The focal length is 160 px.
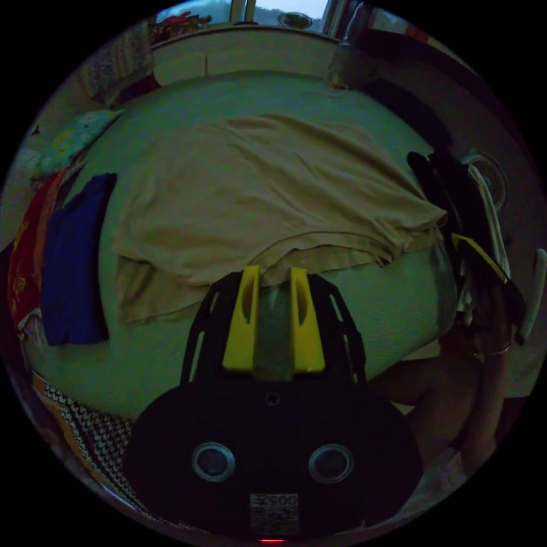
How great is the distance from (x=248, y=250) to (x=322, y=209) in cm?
15.8

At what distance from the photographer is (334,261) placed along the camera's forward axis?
0.258 m

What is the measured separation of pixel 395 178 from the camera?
31.0 centimetres

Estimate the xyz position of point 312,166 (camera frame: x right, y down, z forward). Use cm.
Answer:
(7.9, -24.5, 29.3)

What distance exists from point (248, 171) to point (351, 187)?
0.722 ft

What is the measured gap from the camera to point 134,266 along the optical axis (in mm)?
204

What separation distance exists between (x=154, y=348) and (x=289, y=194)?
14.05 inches

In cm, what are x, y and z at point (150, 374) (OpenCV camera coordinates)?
(-21.7, 16.4, 19.4)

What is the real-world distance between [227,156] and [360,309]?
40.1 centimetres

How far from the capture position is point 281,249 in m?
0.245

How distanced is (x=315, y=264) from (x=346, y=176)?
0.232 metres

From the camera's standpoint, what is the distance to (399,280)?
26.6 centimetres

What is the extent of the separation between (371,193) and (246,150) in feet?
0.977

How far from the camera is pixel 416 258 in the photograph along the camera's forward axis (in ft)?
0.920

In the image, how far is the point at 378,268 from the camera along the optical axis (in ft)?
0.873

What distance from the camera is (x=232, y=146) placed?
0.923ft

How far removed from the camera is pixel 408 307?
0.257m

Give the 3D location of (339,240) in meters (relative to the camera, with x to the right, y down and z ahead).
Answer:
(0.112, -0.067, 0.265)

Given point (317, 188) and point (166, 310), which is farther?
point (317, 188)

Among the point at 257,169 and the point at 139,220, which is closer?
the point at 139,220

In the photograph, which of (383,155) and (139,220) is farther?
(383,155)
